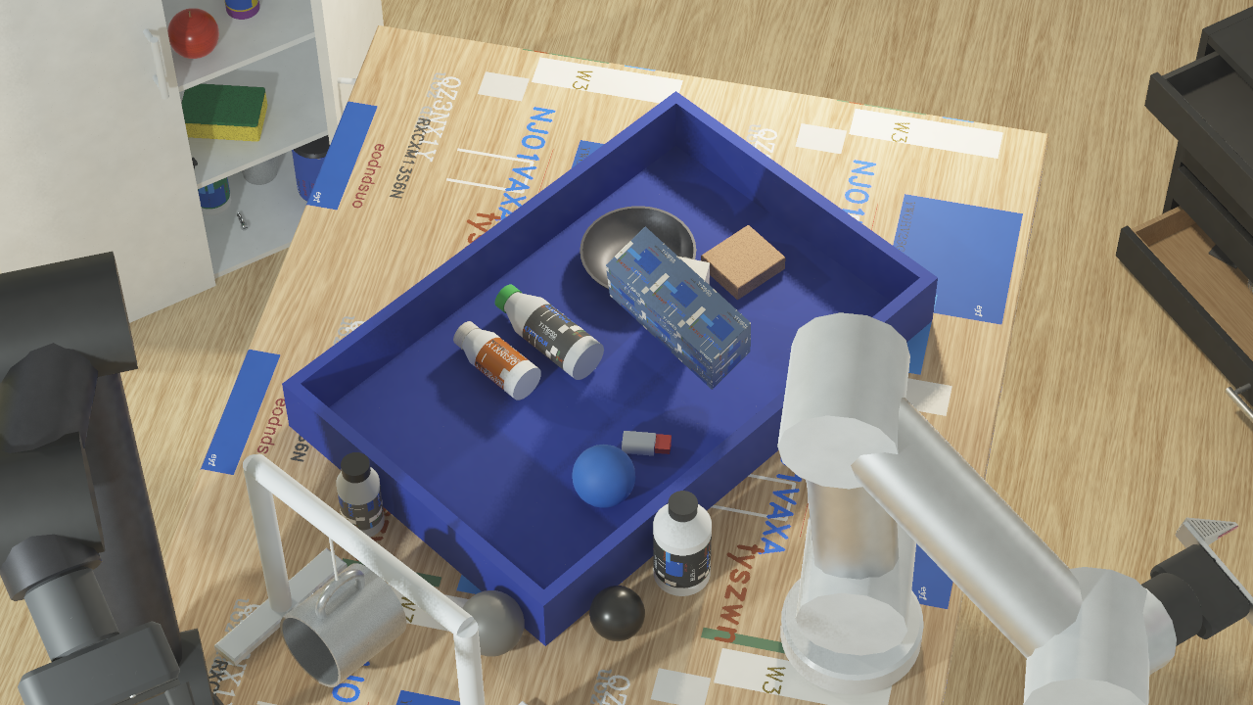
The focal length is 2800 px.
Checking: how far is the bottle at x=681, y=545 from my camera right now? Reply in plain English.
The depth of the bottle at x=681, y=545 is 2.83 m.
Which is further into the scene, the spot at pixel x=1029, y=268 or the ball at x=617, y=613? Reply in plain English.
Looking at the spot at pixel x=1029, y=268 and the ball at x=617, y=613, the one further back is the spot at pixel x=1029, y=268.
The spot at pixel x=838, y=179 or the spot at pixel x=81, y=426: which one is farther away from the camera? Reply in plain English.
Between the spot at pixel x=838, y=179 and the spot at pixel x=81, y=426, the more distant from the lens is the spot at pixel x=838, y=179.
